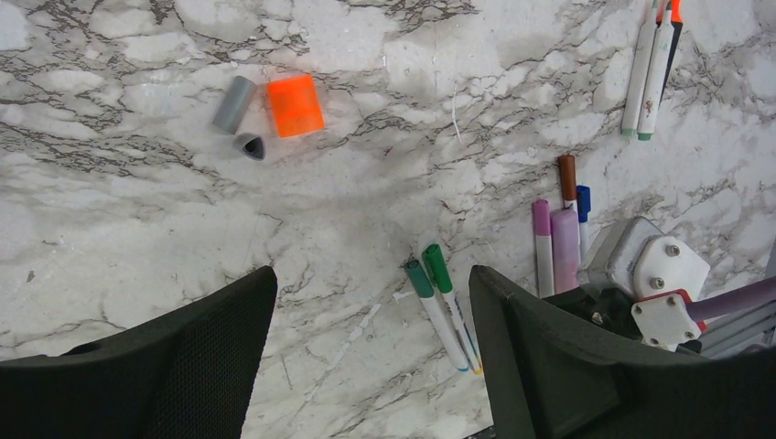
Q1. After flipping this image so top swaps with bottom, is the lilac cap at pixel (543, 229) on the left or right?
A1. right

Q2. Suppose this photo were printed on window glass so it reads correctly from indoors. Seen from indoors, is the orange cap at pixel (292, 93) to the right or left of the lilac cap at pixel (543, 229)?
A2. left

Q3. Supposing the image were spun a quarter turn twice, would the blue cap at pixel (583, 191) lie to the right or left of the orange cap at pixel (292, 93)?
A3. left

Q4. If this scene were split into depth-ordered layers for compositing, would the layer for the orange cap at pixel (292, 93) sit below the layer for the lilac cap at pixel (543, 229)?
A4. no

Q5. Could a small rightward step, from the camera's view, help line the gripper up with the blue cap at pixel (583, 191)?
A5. yes

